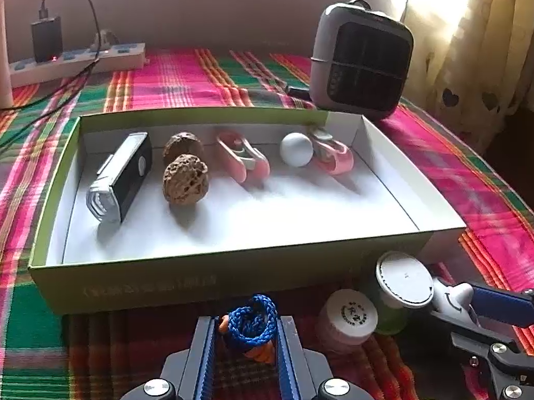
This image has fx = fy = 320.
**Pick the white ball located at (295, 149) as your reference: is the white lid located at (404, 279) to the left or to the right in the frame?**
right

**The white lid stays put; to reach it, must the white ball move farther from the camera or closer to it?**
closer

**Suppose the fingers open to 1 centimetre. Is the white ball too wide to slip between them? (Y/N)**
Y

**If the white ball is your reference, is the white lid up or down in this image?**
down

